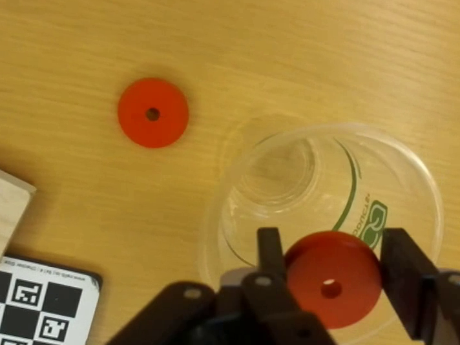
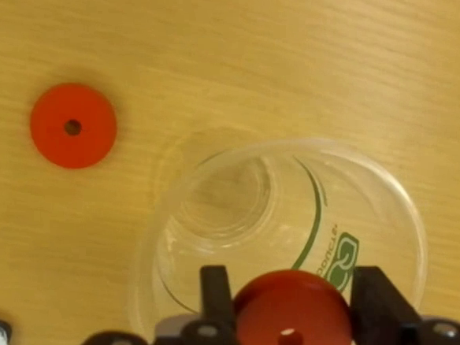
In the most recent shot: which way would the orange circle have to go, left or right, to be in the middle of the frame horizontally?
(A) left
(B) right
(B)
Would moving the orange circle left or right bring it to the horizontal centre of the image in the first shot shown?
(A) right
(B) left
(A)
